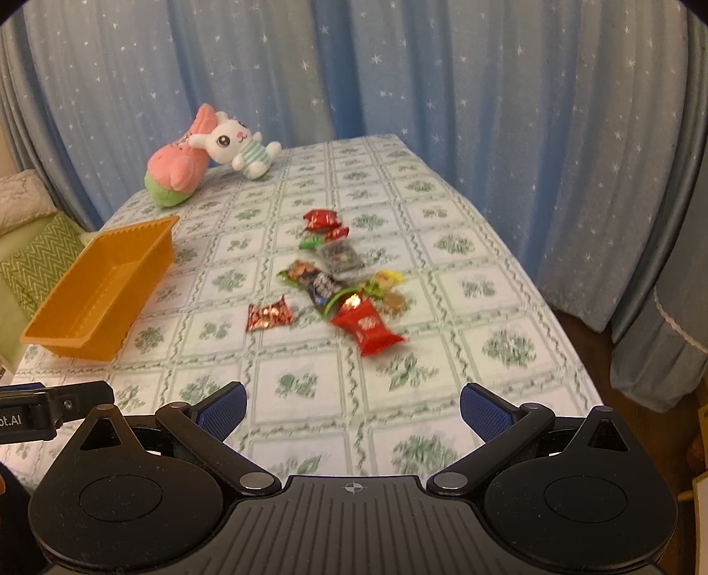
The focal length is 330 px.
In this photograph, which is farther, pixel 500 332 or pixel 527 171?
pixel 527 171

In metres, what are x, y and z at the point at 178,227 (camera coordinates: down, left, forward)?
(-0.153, 0.339, 0.568)

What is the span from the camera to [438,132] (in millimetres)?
850

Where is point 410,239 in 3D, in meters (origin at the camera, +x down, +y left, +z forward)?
(-0.091, -0.079, 0.440)

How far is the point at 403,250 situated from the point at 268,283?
18.0 cm

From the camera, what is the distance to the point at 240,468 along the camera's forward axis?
61 mm

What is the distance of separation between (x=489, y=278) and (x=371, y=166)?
15.36 inches

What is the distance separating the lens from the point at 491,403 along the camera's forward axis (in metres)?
0.101

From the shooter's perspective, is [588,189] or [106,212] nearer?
[588,189]

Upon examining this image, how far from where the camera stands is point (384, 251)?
1.404ft

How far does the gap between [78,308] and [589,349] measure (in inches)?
63.05

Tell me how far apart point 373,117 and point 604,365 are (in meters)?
1.248

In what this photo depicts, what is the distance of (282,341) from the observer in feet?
1.105

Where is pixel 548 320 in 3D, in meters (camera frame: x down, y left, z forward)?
(0.015, -0.206, 0.306)

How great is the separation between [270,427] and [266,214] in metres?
0.381

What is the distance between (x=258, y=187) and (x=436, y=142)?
0.561 metres

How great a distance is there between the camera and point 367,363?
30.5cm

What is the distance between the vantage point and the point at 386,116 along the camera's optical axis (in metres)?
0.813

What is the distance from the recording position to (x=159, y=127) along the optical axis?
2.837 feet

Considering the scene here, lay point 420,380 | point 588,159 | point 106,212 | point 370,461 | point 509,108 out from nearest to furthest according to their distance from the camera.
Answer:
point 370,461 < point 420,380 < point 509,108 < point 588,159 < point 106,212

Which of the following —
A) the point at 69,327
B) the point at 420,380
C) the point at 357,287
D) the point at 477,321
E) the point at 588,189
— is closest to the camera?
the point at 420,380

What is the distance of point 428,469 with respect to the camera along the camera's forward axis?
8.91 inches

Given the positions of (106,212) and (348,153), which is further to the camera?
(106,212)
